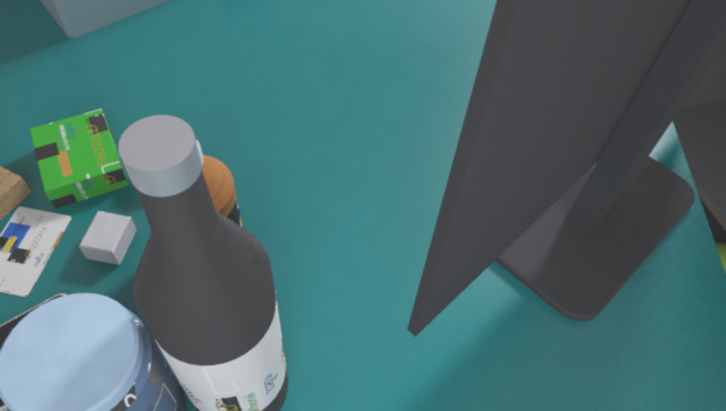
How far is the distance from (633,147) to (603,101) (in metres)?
0.11

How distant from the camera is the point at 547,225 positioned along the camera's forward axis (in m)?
0.59

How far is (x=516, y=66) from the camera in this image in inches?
9.24

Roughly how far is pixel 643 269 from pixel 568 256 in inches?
2.97

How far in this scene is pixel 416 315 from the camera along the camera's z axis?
15.87 inches

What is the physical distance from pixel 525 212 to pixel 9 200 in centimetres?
46.7

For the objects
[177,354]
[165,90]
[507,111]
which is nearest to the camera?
[507,111]

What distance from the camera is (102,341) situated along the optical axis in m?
0.36

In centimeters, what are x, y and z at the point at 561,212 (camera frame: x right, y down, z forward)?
(19.4, 0.7, 59.6)

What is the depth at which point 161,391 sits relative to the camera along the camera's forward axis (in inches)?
15.81

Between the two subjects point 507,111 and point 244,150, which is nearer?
point 507,111

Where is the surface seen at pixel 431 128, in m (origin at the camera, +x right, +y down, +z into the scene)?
(0.075, -0.084, 0.664)

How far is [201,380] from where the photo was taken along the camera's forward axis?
369mm

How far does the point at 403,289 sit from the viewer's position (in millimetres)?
550

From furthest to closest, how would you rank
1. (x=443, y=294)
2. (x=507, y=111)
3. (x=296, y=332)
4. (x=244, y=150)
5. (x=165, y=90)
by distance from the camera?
(x=165, y=90), (x=244, y=150), (x=296, y=332), (x=443, y=294), (x=507, y=111)

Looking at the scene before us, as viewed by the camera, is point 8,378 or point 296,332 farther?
point 296,332

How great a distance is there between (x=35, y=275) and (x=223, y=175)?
0.21 meters

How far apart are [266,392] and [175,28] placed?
492 mm

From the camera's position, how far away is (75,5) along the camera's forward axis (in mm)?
692

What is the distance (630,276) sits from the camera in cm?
56.0

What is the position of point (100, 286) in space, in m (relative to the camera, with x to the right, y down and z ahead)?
(-0.232, 0.071, 0.536)

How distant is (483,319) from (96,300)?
0.32 meters
